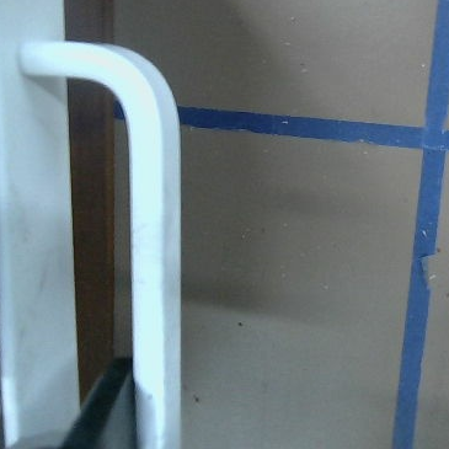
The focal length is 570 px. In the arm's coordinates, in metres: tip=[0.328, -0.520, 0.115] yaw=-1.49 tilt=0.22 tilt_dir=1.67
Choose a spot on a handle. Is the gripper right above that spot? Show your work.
Handle: pixel (28, 62)
Spot straight below the gripper: (353, 250)
Error right in the image: about -0.065 m
Error up in the image: about 0.084 m
Image right, in the arm's axes = (cos(yaw), sin(yaw)) = (cos(-1.49), sin(-1.49)) = (0.081, -0.997)
Image up, in the arm's axes = (-sin(yaw), cos(yaw)) = (0.997, 0.081)
Move = error right * image right + error up * image up = -0.065 * (0.081, -0.997) + 0.084 * (0.997, 0.081) = (0.078, 0.072) m
New position = tip + move = (0.328, -0.520) + (0.078, 0.072) = (0.406, -0.448) m
Length of the move = sqrt(0.078^2 + 0.072^2) = 0.106 m
Lined up (within 0.02 m)? 0.106 >= 0.02, so no
